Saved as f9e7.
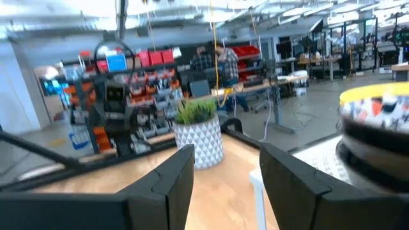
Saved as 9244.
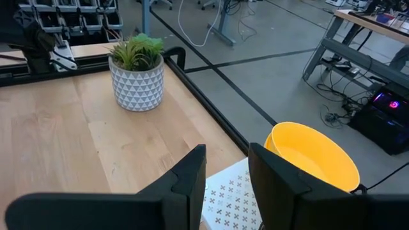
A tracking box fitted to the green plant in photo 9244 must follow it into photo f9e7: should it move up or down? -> Down.
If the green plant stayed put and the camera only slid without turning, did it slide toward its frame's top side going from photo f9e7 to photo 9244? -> No.
